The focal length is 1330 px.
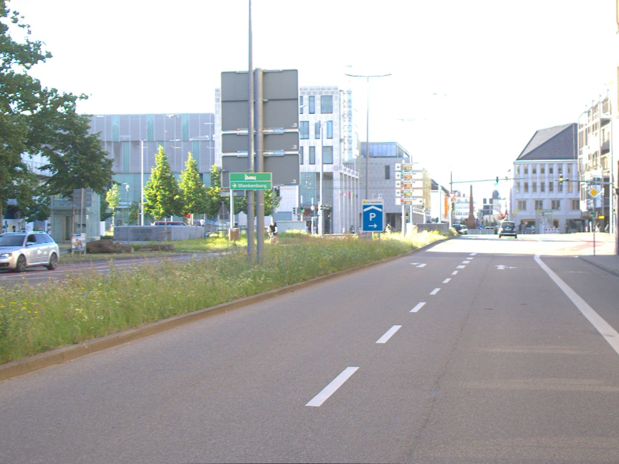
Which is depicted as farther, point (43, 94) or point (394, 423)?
point (43, 94)

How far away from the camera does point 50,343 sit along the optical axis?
45.3 feet

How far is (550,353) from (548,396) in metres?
4.00

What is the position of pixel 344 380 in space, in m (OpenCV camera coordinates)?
(0.33, 1.41, 12.64)

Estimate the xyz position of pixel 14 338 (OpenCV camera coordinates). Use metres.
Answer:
(-2.82, 1.01, 12.64)

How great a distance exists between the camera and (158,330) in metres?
17.0

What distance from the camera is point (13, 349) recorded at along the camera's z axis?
12.6 meters

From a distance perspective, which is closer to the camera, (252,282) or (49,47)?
(252,282)

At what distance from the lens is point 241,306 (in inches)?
870

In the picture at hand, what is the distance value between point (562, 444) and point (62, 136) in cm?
6078

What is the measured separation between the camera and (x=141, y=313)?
1720 centimetres

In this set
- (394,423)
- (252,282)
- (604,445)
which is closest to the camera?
(604,445)

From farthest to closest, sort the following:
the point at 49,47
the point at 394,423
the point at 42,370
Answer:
the point at 49,47
the point at 42,370
the point at 394,423

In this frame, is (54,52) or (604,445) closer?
(604,445)

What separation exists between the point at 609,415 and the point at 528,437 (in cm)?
148

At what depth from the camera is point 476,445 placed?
930 centimetres

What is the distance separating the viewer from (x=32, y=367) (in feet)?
41.1

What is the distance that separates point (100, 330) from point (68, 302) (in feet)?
4.15

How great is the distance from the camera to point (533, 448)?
9143 mm

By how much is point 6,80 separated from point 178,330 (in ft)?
164

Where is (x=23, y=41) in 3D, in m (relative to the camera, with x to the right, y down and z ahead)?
(-14.41, -9.53, 66.48)

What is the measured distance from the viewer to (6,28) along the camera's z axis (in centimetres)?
6815

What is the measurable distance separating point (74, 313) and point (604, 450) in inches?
326
